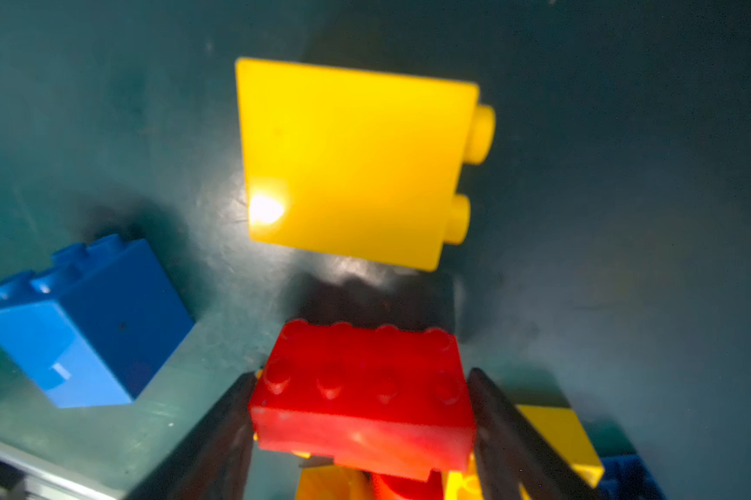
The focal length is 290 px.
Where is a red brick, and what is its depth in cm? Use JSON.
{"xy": [363, 412], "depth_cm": 8.0}
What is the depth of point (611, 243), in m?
0.086
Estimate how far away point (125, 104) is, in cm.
8.5
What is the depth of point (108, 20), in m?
0.076
